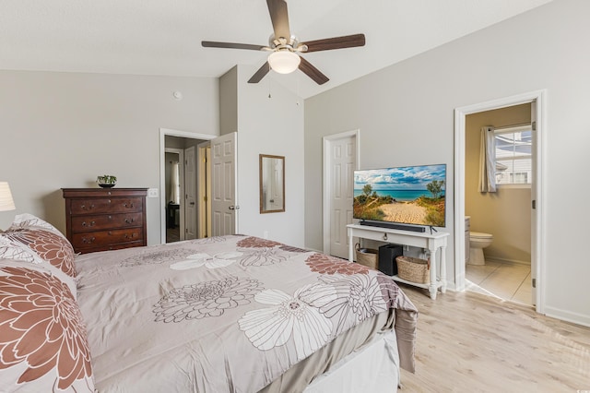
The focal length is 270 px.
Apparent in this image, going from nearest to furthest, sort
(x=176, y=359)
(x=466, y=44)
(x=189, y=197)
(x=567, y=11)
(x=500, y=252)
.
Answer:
(x=176, y=359) → (x=567, y=11) → (x=466, y=44) → (x=500, y=252) → (x=189, y=197)

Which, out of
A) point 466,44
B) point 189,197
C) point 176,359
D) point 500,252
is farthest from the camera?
point 189,197

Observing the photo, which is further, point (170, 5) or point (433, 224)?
point (433, 224)

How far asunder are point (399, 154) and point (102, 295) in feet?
11.0

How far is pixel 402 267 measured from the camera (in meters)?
3.08

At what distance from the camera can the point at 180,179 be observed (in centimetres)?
593

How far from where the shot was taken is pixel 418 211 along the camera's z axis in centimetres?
306

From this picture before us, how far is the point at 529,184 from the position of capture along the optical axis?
3936 millimetres

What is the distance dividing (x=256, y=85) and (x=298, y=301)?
3.81 m

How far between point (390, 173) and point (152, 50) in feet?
10.3

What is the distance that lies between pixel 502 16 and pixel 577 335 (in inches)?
114

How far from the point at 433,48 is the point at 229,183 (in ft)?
10.4

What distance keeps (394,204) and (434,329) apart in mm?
1452

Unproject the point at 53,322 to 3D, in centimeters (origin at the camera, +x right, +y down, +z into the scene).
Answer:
(-59, 31, 66)

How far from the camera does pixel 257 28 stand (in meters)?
3.03

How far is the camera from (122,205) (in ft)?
10.2

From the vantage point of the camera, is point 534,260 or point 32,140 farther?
point 32,140

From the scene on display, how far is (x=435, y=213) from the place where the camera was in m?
2.93

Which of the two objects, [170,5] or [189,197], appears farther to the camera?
[189,197]

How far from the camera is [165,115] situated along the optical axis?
3.89 metres

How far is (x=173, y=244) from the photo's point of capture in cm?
221

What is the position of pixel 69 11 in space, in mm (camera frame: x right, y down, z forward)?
(-1839, -1508, 2193)

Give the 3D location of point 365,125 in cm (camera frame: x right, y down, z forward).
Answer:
(102, -103, 389)
